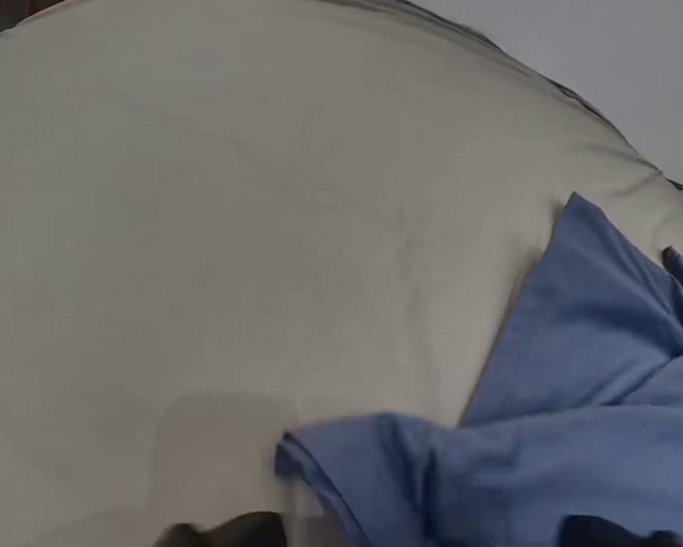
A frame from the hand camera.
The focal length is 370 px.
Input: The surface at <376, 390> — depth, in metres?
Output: 0.154 metres
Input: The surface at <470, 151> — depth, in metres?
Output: 0.339 metres
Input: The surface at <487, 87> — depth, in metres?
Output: 0.538 metres
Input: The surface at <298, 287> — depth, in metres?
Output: 0.180 metres
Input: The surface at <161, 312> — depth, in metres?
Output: 0.154 metres
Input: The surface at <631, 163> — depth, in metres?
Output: 0.686 metres
